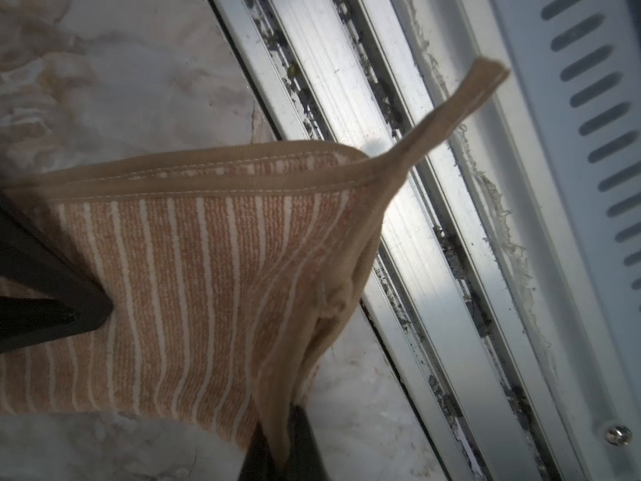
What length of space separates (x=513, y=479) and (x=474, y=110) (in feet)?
0.564

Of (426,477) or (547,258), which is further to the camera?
(426,477)

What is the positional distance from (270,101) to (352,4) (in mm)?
46

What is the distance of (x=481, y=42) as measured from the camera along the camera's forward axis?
0.122m

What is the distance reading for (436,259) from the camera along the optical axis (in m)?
0.138

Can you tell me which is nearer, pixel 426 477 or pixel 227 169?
pixel 227 169

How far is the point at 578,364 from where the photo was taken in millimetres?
147

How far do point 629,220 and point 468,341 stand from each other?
0.077 m

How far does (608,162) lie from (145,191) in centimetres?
19.0

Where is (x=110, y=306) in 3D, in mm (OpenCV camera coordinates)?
(-99, 29, 125)

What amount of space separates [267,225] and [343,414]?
10.0 centimetres

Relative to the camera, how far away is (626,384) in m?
0.148

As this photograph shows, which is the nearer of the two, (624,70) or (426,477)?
(624,70)

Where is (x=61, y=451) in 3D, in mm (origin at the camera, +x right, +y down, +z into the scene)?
(-154, 117, 151)

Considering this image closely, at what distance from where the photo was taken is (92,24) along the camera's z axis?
11.6 cm

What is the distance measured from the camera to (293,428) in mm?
78

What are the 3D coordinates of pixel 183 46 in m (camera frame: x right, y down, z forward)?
(-0.058, -0.076, 0.119)

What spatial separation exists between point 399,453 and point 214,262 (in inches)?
5.27

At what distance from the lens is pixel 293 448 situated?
0.234ft

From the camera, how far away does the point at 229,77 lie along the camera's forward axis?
12.2 cm

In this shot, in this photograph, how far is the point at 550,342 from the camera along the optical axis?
145 millimetres
